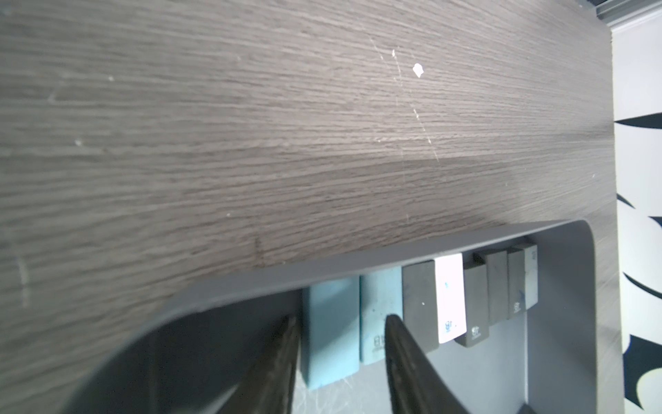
(1) Depth to the spot at pixel 592,172, please. I need it in cm.
Solution: around 29.1 cm
(2) Give the 3D distance separating the spot at pixel 581,336 and the spot at pixel 592,172. I need it in cm.
Solution: around 22.5 cm
(3) please estimate depth for the spot at pixel 344,47
I need it in cm.
Solution: around 11.1 cm
(4) The spot at pixel 181,91 — depth? I need it in cm.
Solution: around 7.9 cm
(5) Determine the additional camera distance of the spot at pixel 581,336 over the spot at pixel 292,78. I need it in cm.
Solution: around 7.2 cm
(6) Of the two, the spot at pixel 121,242 and the spot at pixel 475,254, which one is farther back?
Solution: the spot at pixel 475,254
(7) how far away is the spot at pixel 121,242 from the spot at pixel 181,91
I need it in cm.
Solution: around 5.0 cm
(8) Length of the straight line joining the spot at pixel 344,47 and the spot at pixel 475,254? I need it in cm.
Solution: around 14.0 cm
